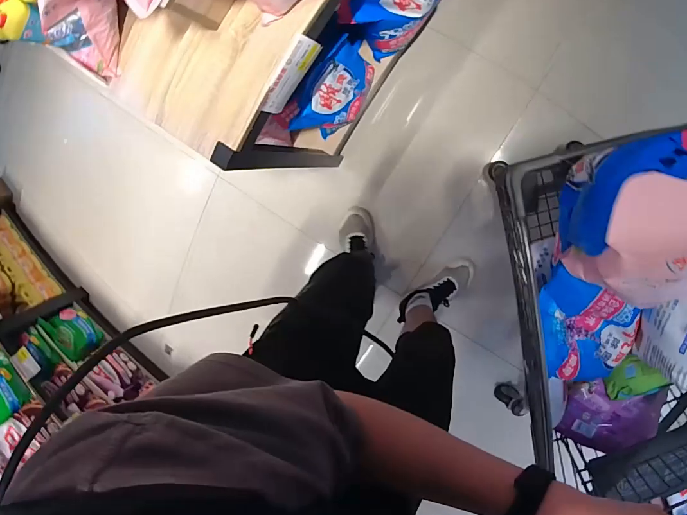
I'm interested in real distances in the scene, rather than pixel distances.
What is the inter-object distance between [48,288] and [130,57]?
4.833ft

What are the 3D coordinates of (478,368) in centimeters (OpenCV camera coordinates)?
(47.2, 40.0, 131.1)

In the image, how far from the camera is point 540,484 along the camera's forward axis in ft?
0.760

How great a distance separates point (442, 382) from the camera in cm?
70.5

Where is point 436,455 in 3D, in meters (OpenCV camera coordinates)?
(0.065, 0.148, 0.263)

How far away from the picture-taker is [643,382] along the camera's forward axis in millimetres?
578

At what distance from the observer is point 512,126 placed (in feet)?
3.488

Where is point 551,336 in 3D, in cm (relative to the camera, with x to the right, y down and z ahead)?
(32.4, 12.5, 55.0)

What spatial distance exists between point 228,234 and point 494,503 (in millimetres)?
1336

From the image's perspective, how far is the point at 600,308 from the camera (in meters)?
0.504

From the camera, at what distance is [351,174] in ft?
4.114

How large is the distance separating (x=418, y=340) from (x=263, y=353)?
424mm

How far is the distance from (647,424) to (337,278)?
70.9 centimetres

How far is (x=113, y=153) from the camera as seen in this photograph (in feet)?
7.356

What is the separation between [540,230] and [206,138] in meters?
0.633

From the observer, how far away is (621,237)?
0.712 ft

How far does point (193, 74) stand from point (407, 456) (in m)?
0.697

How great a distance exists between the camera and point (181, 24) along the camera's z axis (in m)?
0.631
